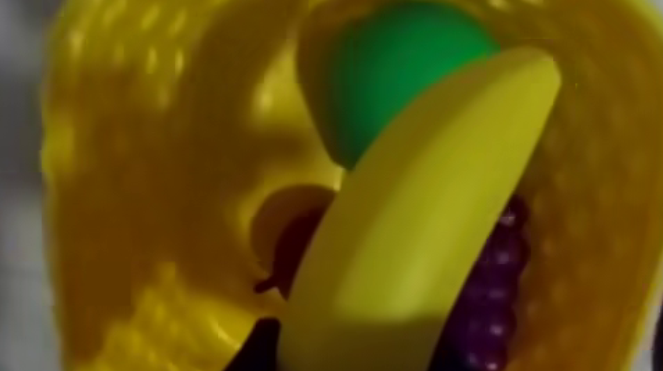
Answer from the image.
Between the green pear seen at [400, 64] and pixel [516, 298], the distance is 11 cm.
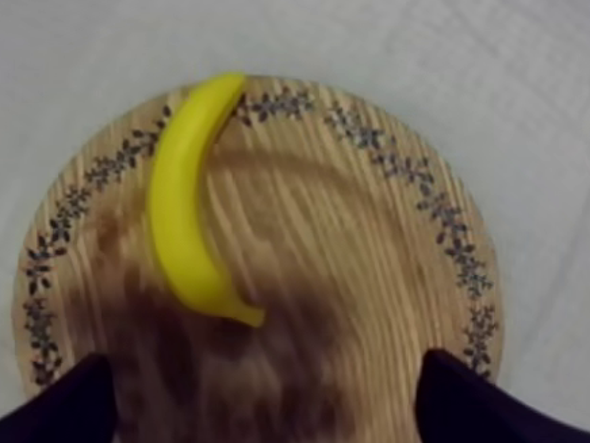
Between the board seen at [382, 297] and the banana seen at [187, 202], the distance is 14 cm.
